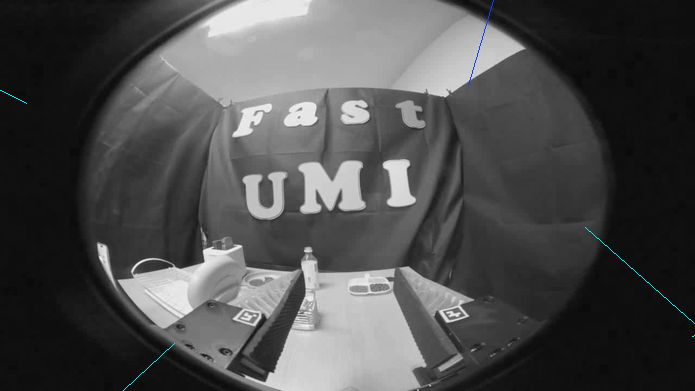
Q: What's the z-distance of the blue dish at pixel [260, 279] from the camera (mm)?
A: 613 mm
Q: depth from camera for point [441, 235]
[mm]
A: 859 mm
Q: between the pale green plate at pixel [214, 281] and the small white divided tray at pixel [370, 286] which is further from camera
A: the small white divided tray
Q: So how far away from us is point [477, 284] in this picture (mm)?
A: 670 mm
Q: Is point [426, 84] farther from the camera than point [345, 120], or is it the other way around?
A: point [426, 84]
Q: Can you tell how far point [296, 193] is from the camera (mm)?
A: 965 mm
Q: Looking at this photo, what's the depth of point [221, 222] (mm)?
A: 904 mm
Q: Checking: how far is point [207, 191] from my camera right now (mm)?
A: 895 mm
